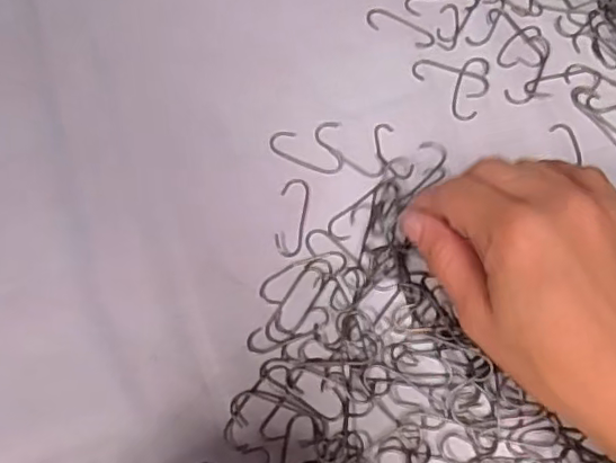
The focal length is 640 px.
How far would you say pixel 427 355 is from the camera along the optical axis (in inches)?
11.94

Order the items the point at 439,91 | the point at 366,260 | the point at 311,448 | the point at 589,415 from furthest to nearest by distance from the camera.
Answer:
the point at 439,91
the point at 366,260
the point at 311,448
the point at 589,415

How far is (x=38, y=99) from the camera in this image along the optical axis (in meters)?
0.360

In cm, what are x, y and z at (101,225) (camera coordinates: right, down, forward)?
(-10.7, -0.3, 33.6)

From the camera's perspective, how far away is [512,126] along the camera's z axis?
0.343 meters

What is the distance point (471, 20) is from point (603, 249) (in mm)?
195

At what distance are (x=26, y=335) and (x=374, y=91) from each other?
0.220 metres

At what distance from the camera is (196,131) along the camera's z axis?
1.161ft

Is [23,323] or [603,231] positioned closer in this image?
[603,231]

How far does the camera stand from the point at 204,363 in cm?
30.8

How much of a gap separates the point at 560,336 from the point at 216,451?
0.161m

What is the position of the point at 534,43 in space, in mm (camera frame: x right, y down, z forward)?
(130, -108, 361)

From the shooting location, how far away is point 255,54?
368mm

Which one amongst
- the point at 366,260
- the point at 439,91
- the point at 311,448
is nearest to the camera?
the point at 311,448

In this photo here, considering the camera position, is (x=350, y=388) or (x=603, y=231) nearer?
(x=603, y=231)

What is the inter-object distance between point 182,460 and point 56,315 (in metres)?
0.093

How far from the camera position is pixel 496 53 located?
359 millimetres

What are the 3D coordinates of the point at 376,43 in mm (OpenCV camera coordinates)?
(40, -109, 368)

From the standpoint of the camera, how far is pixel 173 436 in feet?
0.973

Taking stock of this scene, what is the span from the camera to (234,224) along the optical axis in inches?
13.11

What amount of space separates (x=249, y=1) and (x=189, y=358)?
211 millimetres

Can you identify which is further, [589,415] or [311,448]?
[311,448]

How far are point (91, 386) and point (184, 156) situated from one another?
12.7 centimetres
